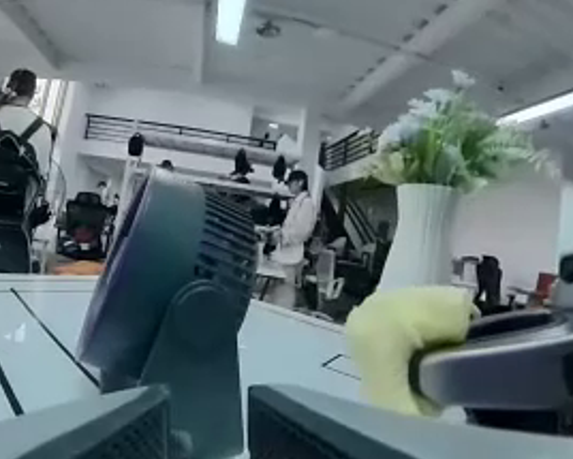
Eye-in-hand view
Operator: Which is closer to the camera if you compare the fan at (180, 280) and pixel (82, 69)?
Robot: fan at (180, 280)
